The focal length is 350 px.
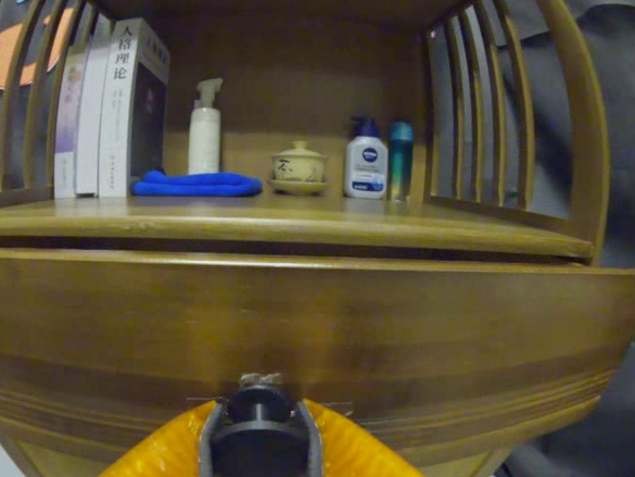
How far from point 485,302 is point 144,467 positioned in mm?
171

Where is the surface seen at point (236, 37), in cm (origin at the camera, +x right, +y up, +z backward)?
(-11.5, 38.2, -46.9)

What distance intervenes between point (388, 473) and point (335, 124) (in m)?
0.524

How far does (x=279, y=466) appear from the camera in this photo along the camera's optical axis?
0.096 meters

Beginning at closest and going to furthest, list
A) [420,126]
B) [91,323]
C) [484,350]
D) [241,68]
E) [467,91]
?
[91,323] < [484,350] < [467,91] < [241,68] < [420,126]

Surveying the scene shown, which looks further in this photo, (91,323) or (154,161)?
(154,161)

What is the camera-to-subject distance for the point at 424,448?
17.3 cm

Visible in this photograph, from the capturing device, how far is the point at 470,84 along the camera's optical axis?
38.9cm

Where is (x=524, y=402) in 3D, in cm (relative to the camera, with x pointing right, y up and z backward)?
(15.2, -12.4, -18.5)

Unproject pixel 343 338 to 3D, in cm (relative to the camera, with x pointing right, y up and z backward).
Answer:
(1.3, -5.2, -15.4)

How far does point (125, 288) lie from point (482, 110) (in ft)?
1.482

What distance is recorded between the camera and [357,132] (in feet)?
1.655

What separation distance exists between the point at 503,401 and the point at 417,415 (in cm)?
6.8

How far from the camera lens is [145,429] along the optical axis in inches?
5.49

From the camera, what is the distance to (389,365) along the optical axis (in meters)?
0.160

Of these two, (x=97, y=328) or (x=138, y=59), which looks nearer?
(x=97, y=328)

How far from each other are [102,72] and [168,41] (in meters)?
0.201

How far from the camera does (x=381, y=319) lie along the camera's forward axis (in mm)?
156

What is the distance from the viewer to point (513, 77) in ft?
0.972

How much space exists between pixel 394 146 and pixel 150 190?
0.361 m

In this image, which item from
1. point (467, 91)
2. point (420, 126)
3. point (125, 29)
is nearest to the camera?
point (125, 29)

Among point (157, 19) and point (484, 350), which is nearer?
point (484, 350)

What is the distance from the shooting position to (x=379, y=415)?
164 mm
